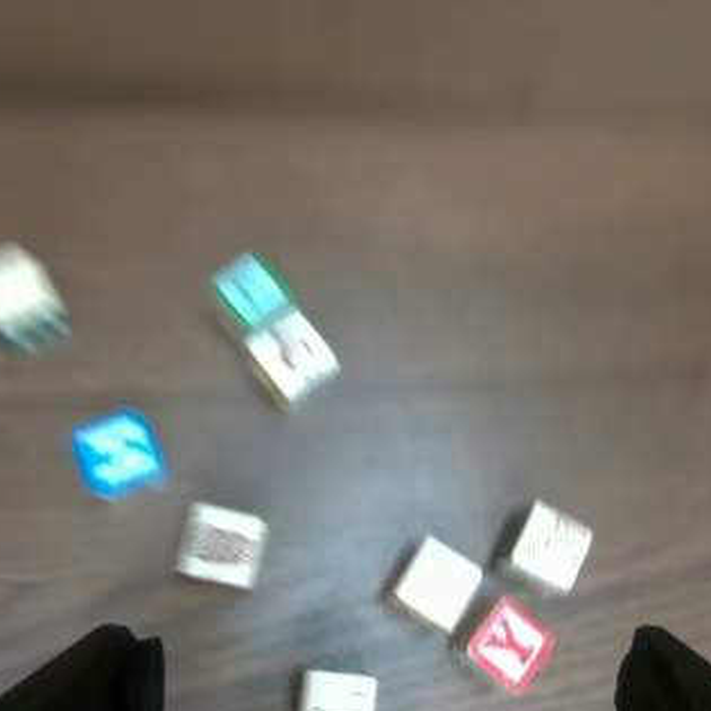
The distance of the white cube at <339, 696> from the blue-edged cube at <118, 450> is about 0.143m.
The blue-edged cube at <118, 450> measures 0.035m across.
